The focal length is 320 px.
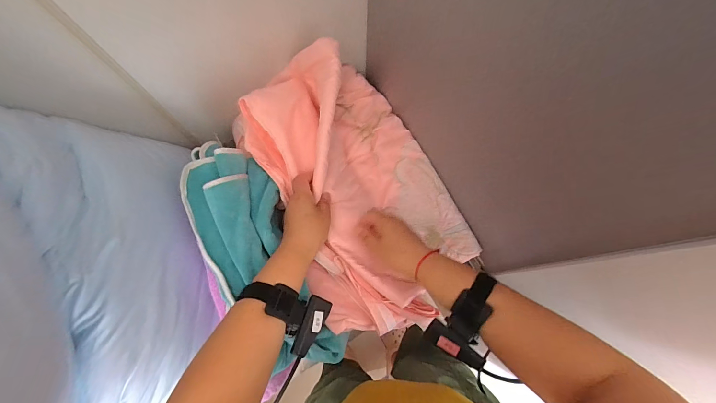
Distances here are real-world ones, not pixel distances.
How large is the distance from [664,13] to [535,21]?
0.500 ft

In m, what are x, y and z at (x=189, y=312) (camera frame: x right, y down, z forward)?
(-0.221, 0.146, 0.414)

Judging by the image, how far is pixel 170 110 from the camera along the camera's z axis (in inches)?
20.51

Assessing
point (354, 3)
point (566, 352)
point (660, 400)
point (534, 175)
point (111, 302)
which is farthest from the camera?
point (354, 3)

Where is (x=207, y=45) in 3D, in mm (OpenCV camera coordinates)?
(-237, -246, 498)

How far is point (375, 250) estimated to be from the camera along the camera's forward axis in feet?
1.432

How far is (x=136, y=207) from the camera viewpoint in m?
0.407

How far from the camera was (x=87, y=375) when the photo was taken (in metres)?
0.326

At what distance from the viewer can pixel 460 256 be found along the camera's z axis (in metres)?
0.555

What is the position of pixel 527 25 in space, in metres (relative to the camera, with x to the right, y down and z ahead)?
(0.248, -0.257, 0.461)

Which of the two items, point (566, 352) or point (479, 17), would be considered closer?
point (566, 352)

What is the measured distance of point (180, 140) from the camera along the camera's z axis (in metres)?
0.563

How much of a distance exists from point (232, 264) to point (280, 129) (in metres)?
0.202

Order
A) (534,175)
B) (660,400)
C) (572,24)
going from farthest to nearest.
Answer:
1. (534,175)
2. (572,24)
3. (660,400)

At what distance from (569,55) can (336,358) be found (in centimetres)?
50.9

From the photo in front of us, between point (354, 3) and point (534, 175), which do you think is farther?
point (354, 3)

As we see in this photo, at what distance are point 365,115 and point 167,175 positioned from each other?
0.363m

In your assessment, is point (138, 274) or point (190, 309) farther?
point (190, 309)

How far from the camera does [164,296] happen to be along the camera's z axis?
390 millimetres

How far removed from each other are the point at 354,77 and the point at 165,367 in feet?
1.804

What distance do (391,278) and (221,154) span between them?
11.97 inches

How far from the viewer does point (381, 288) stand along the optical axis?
0.450 m

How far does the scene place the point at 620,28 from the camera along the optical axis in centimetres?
36.5
